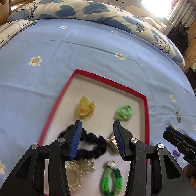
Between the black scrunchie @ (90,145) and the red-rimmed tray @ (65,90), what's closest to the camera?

black scrunchie

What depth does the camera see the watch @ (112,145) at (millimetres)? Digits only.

162

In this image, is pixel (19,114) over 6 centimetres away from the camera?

yep

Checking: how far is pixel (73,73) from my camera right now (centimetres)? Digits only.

22

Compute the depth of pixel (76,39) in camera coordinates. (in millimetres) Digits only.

332

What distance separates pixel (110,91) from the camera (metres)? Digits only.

0.25

